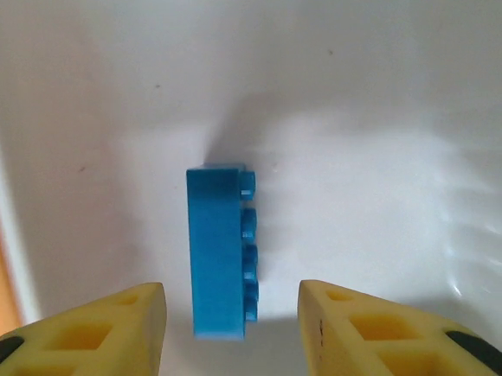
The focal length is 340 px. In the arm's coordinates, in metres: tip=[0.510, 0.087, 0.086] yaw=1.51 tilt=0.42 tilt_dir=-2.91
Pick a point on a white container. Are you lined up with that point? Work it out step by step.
White container: pixel (337, 91)
Spot straight below the gripper: (241, 261)
Offset right in the image ≈ 0.040 m
Offset up in the image ≈ 0.066 m
Image right, in the arm's axes = (cos(yaw), sin(yaw)) = (cos(1.51), sin(1.51)) = (0.061, 0.998)
Image up, in the arm's axes = (-sin(yaw), cos(yaw)) = (-0.998, 0.061)
Move = offset right * image right + offset up * image up = 0.040 * (0.061, 0.998) + 0.066 * (-0.998, 0.061) = (-0.063, 0.044) m
Target = tip + move = (0.510, 0.087) + (-0.063, 0.044) = (0.447, 0.131) m
Distance to move = sqrt((-0.063)^2 + 0.044^2) = 0.077 m
Lined up (within 0.02 m)? 0.077 >= 0.02, so no
